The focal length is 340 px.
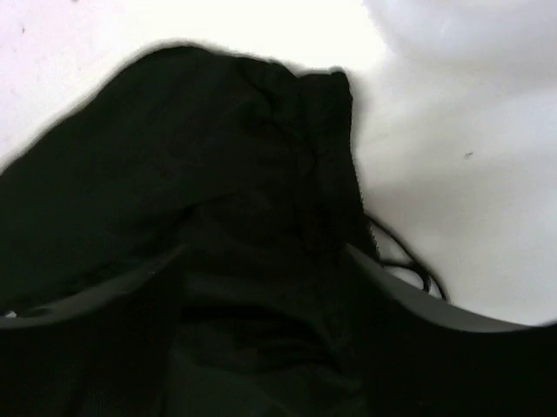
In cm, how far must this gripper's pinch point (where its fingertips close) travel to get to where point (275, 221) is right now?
6.9

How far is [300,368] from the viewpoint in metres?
0.24

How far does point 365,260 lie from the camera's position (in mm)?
124

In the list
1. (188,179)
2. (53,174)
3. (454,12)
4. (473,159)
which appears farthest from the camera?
(53,174)

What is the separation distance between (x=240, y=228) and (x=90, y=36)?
16.6 cm

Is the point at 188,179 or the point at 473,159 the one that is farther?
the point at 188,179

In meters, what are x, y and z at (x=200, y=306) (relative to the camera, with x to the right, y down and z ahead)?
(-0.057, 0.067, 0.247)

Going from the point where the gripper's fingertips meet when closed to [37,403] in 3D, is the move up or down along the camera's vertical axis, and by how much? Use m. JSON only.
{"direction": "down", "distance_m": 0.019}

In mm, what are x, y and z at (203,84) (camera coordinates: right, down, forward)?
(-46, -79, 206)

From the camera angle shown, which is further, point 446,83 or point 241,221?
point 241,221

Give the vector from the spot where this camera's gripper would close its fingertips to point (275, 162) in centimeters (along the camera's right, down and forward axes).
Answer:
(0.4, -4.7, 5.7)

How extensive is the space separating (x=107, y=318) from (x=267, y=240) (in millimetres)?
149

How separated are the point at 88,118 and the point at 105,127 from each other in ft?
0.05

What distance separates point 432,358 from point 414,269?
6.70 inches

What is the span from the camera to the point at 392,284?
99mm

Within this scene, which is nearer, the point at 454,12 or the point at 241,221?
the point at 454,12

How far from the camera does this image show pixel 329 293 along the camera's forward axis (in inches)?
8.96

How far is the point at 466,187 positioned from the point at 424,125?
0.04 meters

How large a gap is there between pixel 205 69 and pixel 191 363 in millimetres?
206

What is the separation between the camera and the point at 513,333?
43 millimetres

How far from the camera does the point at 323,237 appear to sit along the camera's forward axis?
216mm

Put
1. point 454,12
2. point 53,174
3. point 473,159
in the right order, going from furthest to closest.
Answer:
1. point 53,174
2. point 473,159
3. point 454,12

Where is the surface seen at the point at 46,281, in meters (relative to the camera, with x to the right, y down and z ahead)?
(-0.179, 0.052, 0.259)

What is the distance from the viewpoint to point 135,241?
239 mm

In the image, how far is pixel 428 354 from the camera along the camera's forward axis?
0.219 ft

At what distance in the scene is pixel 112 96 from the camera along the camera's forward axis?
0.741 feet

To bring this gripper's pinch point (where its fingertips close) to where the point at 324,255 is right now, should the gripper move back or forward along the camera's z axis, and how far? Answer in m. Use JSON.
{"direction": "forward", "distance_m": 0.071}
